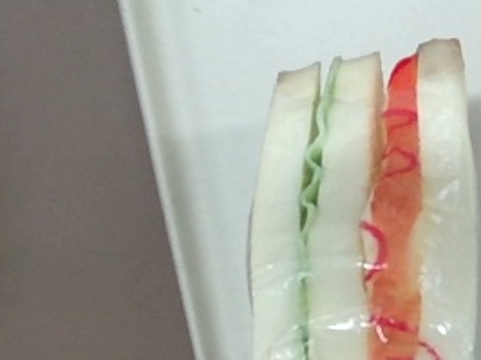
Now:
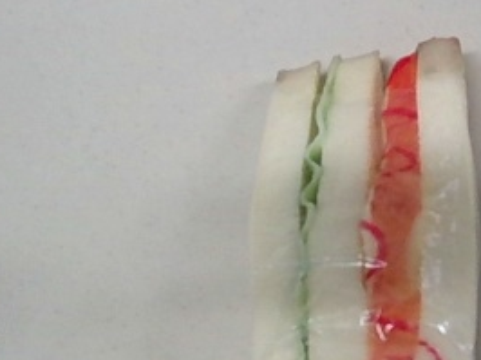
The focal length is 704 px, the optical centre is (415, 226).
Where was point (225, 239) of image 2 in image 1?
out of view
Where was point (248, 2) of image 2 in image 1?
out of view
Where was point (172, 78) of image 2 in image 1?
out of view
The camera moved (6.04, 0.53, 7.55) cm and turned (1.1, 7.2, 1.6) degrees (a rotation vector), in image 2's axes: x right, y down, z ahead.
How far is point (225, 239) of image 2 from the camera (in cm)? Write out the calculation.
Same point in image 1: out of view, so can't triangulate
Depth by eye ≈ 20.7 cm
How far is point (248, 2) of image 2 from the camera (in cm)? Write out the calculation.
Same point in image 1: out of view, so can't triangulate
Depth by eye ≈ 19.3 cm
